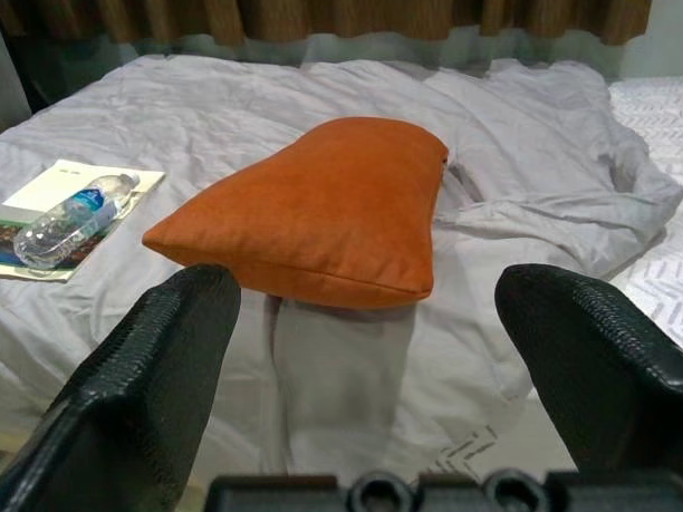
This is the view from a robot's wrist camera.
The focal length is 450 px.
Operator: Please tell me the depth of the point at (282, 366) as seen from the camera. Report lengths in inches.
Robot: 17.4 in
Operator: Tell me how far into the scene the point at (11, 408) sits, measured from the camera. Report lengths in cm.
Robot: 54.4 cm
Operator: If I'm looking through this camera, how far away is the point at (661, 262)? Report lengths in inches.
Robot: 21.6 in
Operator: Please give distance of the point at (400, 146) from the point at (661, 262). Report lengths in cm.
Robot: 34.9 cm
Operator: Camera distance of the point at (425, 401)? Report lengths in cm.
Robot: 40.6 cm
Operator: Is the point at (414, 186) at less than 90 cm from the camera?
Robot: yes
